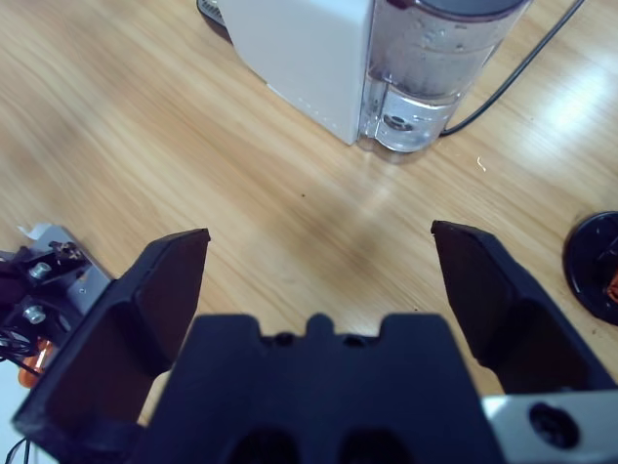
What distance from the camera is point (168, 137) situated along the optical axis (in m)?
0.342

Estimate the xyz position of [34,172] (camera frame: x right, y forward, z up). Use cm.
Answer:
(-32.3, 34.7, 7.0)

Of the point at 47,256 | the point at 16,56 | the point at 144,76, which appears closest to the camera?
the point at 47,256

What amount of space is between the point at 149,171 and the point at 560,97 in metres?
0.462

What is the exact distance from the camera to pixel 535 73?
0.320m

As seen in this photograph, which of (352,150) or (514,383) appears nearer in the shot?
(514,383)

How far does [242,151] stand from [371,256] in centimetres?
18.2

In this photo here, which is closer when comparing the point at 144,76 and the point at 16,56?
the point at 144,76

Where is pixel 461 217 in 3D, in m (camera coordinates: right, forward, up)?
(0.154, 0.289, 0.015)

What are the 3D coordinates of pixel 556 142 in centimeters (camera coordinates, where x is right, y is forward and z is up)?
(26.1, 29.8, 9.5)

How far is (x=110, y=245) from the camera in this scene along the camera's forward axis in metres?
0.315

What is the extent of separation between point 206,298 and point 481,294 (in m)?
0.263

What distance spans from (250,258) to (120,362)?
226 millimetres

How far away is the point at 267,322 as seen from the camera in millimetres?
280

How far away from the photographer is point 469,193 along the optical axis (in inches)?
11.59

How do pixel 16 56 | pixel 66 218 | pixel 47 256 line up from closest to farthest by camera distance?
1. pixel 47 256
2. pixel 66 218
3. pixel 16 56

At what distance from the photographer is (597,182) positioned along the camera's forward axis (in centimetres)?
28.4

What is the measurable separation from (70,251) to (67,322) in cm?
7.1

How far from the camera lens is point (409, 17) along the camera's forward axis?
0.524ft

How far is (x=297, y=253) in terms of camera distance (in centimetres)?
29.5

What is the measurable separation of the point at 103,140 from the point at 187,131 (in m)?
0.101

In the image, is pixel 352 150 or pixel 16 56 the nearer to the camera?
pixel 352 150

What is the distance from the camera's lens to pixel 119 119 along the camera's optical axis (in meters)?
0.354
